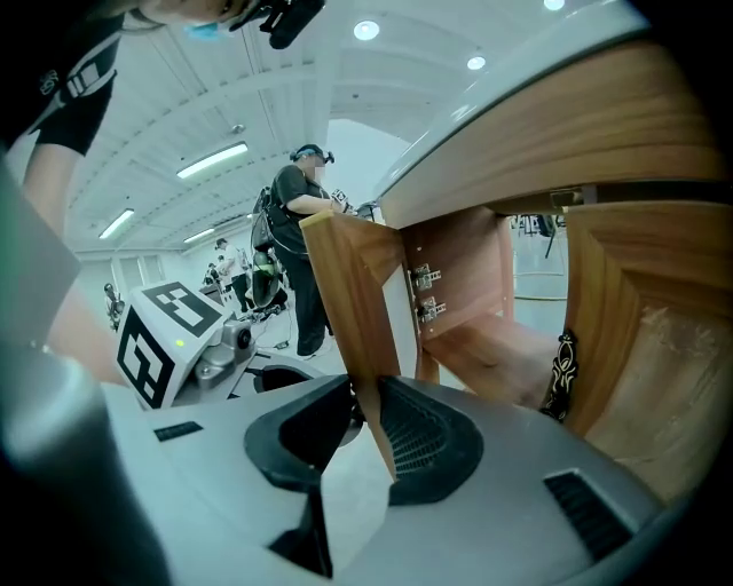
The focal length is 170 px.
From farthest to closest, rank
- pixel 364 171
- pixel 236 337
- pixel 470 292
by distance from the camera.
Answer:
1. pixel 364 171
2. pixel 470 292
3. pixel 236 337

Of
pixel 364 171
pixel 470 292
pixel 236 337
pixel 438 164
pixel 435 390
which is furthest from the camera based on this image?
pixel 364 171

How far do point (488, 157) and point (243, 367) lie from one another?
255 mm

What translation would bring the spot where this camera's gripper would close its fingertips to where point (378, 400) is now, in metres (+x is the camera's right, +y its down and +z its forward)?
(0.016, 0.017, -0.003)

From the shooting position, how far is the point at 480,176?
0.110 m

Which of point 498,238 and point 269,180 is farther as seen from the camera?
point 269,180

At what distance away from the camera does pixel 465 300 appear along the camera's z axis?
15.34 inches

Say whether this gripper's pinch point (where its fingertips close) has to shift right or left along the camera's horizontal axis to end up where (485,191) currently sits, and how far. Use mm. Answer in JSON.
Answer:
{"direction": "right", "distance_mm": 105}

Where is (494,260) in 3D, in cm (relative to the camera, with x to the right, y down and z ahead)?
(35.1, -8.9, 40.1)

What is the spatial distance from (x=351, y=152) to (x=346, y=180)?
27.62 inches

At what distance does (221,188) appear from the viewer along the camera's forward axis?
2.873 m

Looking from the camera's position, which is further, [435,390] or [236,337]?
[236,337]

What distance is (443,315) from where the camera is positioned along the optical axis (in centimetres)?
37.8

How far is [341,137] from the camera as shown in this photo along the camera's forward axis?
9.648ft

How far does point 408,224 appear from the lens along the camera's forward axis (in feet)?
0.803

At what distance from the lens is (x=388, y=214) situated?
0.295 m

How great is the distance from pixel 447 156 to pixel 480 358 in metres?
0.341

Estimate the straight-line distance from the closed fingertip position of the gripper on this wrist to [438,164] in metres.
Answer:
0.207

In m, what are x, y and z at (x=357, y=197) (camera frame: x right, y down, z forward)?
(-0.138, -1.953, 3.257)

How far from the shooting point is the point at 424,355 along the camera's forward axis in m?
0.372

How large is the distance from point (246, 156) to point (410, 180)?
382.4 centimetres

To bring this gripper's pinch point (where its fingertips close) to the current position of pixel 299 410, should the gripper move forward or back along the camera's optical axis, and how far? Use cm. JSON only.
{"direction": "back", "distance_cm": 4.4}

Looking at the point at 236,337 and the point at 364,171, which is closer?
the point at 236,337

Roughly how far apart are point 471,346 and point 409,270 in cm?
21.1

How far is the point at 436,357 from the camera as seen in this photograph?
12.99 inches

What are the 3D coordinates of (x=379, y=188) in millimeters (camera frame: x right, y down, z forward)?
(27, -192, 287)

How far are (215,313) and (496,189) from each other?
249mm
